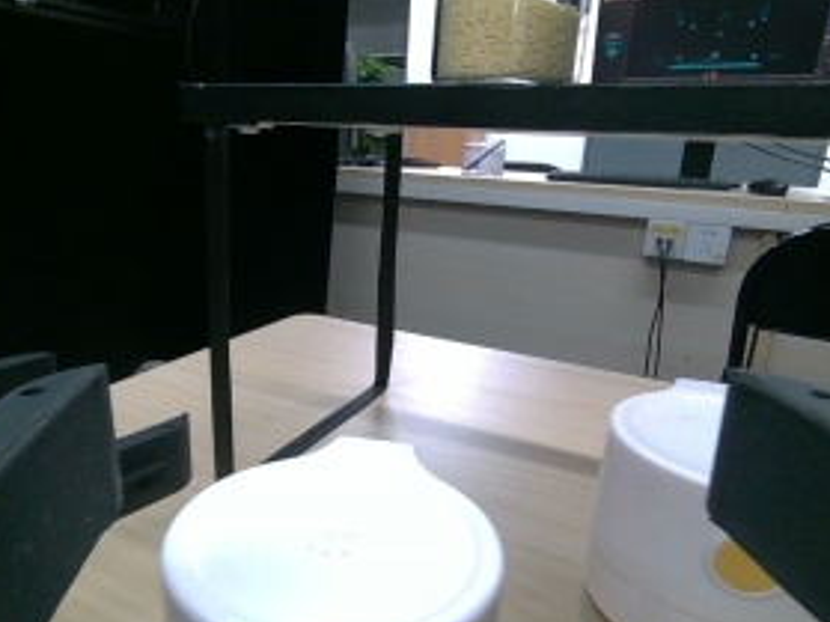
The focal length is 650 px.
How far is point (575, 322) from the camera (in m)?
1.587
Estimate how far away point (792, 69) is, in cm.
153.8
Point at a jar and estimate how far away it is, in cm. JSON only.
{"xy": [504, 31], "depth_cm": 23.0}
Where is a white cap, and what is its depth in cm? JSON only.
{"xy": [334, 555], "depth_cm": 10.7}
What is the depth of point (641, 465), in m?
0.149
